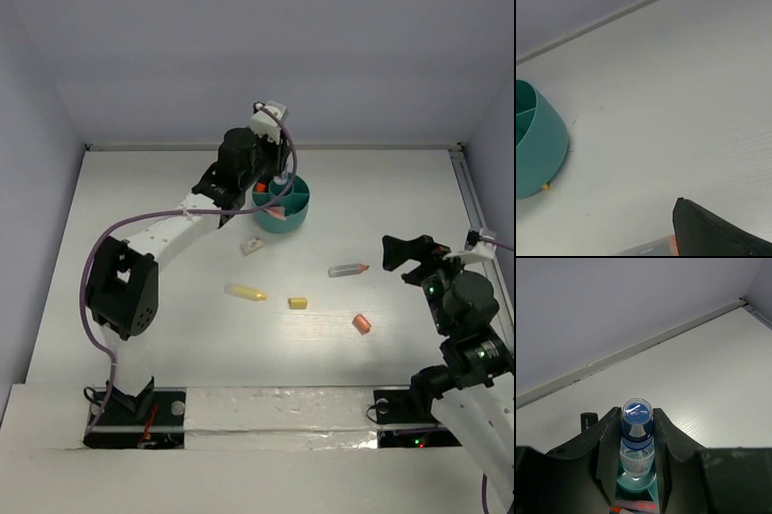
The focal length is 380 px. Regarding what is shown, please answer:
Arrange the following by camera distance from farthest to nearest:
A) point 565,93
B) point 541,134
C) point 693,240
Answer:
point 565,93 → point 541,134 → point 693,240

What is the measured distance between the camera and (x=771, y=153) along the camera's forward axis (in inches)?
15.85

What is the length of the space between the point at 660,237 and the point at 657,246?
0.60 inches

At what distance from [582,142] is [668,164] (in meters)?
0.135

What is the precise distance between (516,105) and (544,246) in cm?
19.8

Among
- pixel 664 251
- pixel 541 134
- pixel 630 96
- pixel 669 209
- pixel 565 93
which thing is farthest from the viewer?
pixel 565 93

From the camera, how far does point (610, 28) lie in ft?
2.098

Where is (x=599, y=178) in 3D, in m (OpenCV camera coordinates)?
(-0.055, 0.063, 0.465)

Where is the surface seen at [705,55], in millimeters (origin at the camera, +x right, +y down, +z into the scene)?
(77, -92, 515)

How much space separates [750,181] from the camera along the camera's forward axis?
15.48 inches

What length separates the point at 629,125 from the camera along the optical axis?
1.635 ft

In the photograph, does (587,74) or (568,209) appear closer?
(568,209)

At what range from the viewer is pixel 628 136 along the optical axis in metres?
0.487

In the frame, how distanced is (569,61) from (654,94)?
195mm

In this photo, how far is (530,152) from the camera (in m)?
0.432

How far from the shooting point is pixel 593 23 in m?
0.696

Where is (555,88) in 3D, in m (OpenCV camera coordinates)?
(-0.144, -0.065, 0.607)

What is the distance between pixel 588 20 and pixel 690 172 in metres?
0.395

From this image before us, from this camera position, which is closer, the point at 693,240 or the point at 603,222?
the point at 693,240

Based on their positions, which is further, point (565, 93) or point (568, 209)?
point (565, 93)

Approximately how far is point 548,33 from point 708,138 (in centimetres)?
41.3

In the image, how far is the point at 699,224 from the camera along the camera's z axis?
12.2 centimetres

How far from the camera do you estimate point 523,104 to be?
51.2cm
